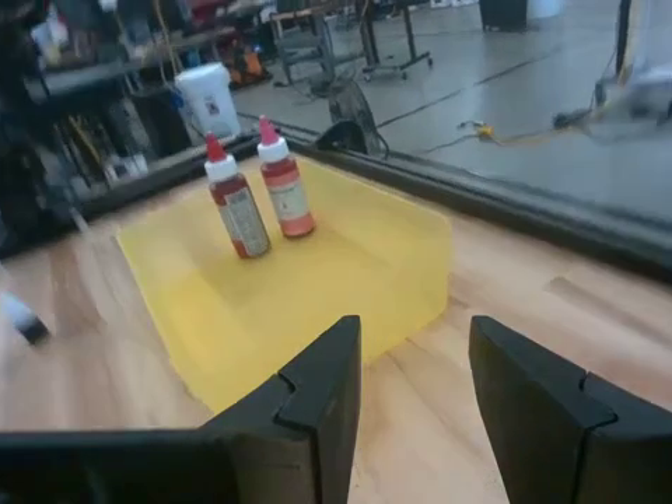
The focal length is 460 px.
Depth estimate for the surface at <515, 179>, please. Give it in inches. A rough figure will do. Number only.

90

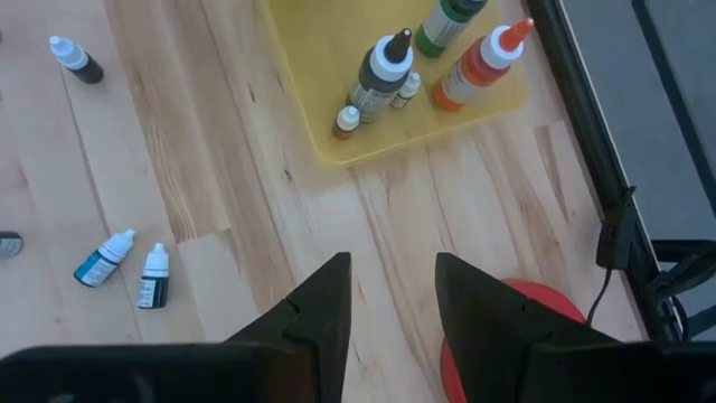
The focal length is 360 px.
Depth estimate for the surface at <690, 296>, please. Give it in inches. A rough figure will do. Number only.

54

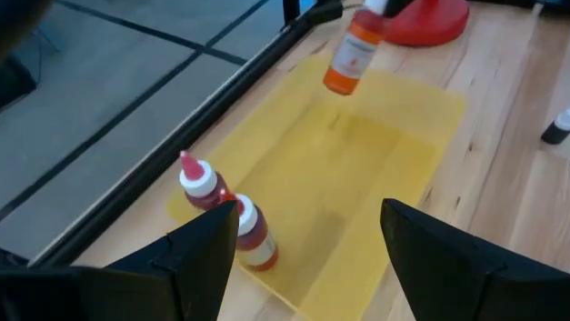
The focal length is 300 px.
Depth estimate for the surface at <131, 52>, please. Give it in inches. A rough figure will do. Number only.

88

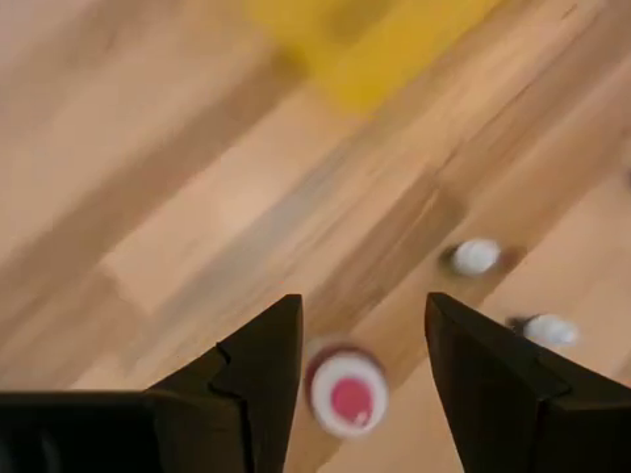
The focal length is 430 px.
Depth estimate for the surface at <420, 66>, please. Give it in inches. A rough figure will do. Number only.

11

